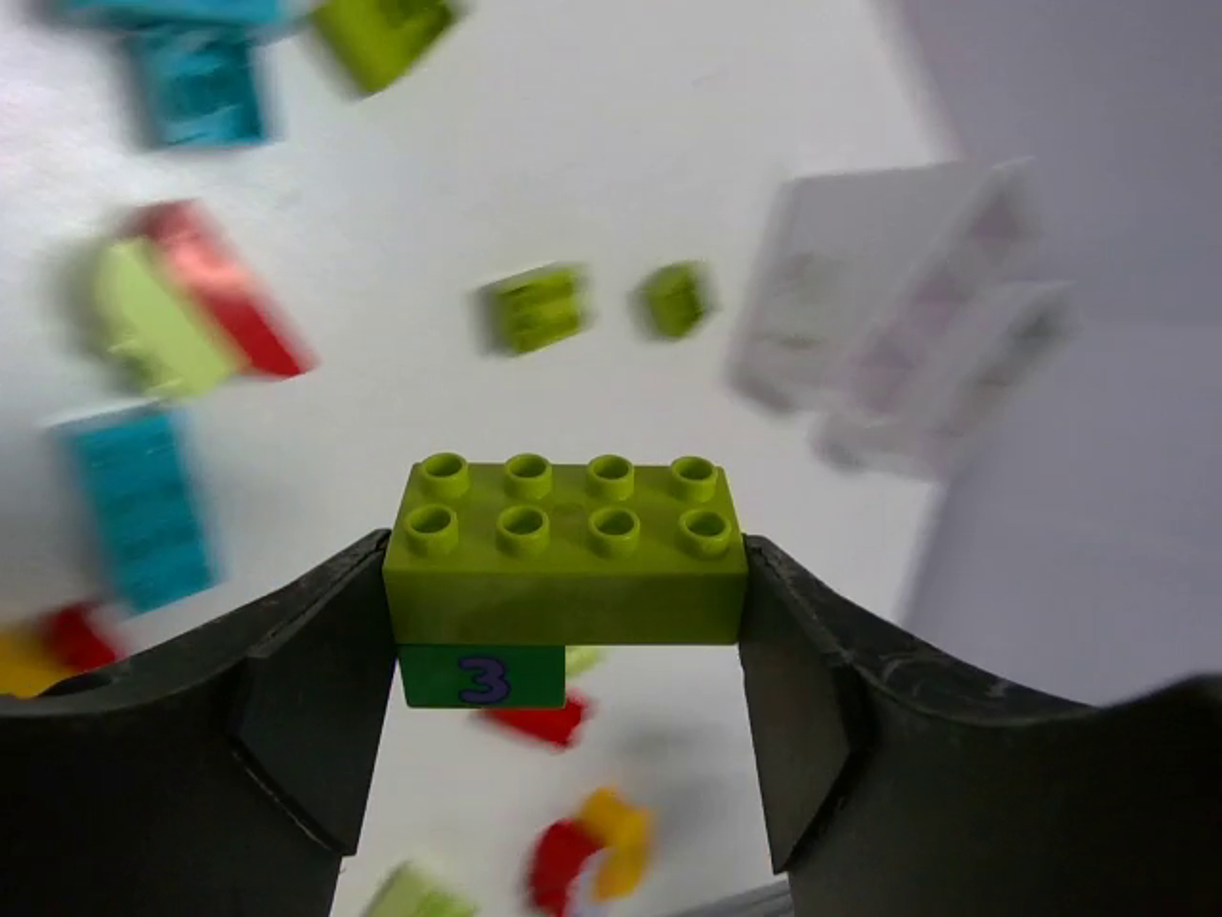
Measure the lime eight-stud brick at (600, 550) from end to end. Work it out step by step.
Real size ~ 6.2 cm
Edges: (390, 548), (743, 552)
Apparent size = sqrt((743 - 390)**2 + (552 - 548)**2) = 353 px
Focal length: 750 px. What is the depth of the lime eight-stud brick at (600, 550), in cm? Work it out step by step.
Depth = focal length * real size / apparent size = 750 * 6.2 / 353 = 13.2 cm
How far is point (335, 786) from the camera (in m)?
0.107
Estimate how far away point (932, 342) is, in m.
0.517
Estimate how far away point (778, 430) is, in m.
0.552
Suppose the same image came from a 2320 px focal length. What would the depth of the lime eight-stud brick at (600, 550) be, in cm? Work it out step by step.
Depth = focal length * real size / apparent size = 2320 * 6.2 / 353 = 40.7 cm
